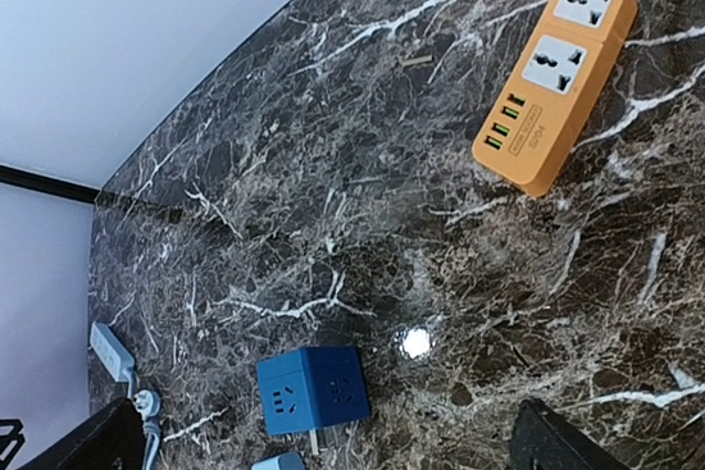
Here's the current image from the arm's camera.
**Question:** A graduated filter darkens the photo progressively toward its top edge. Which of the blue cube near [312, 387] or the orange two-socket power strip gets darkened more?
**Answer:** The orange two-socket power strip

**Question:** If a robot told to pick up whichever of the blue cube near [312, 387] or the orange two-socket power strip is on the left grabbed the wrong one, which did it grab?
**Answer:** The orange two-socket power strip

**Question:** Measuring the gap starting at the orange two-socket power strip and ending at the gripper, which direction would the ruler point, from the camera's view, right or left?
**Answer:** Left

